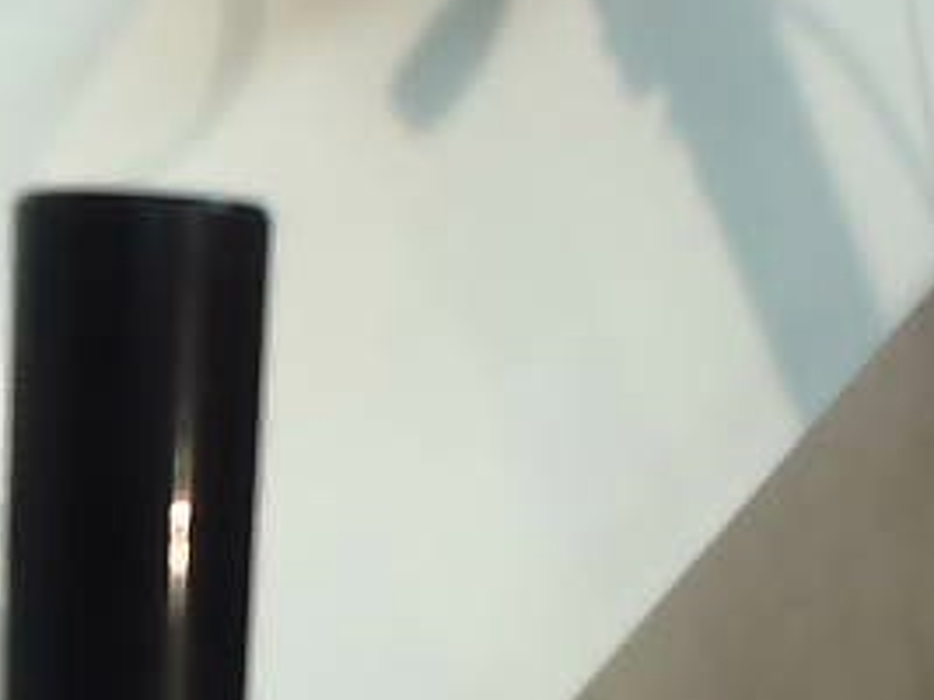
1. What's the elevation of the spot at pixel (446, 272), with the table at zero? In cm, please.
About 0.0 cm
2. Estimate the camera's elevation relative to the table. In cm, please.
About 20.0 cm
